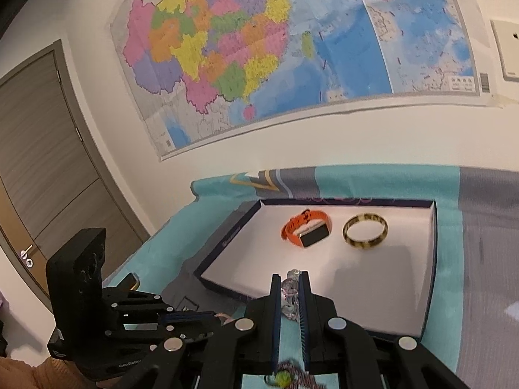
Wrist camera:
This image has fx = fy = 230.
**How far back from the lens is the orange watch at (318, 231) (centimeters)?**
Depth: 30.9 cm.

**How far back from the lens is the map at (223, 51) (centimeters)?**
Depth: 34.1 cm.

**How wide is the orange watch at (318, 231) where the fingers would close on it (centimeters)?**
That'd be about 7.1 cm.

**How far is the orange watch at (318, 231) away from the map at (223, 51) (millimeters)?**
About 389 mm.

